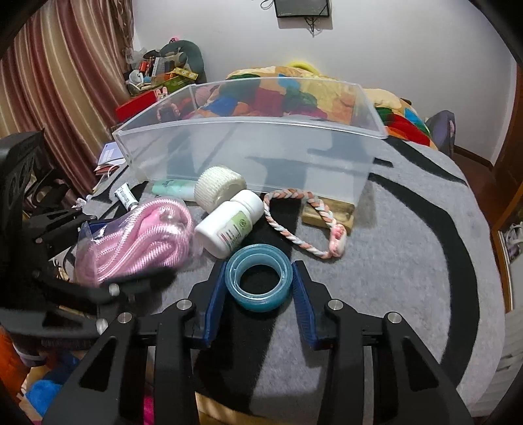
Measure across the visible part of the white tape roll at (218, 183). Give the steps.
Actual size: about 3.7 cm
Opposite edges: (195, 200), (235, 172)
Apparent size = sqrt((235 - 195)^2 + (200 - 172)^2) = 49 px
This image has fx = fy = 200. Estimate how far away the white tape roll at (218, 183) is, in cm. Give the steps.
Depth = focal length * actual size / apparent size = 200 * 3.7 / 49 = 15.1 cm
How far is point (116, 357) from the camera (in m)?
0.043
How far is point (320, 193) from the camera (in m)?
0.156
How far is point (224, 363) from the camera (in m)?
0.091
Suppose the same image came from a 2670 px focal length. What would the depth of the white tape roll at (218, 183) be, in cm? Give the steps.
Depth = focal length * actual size / apparent size = 2670 * 3.7 / 49 = 201.6 cm
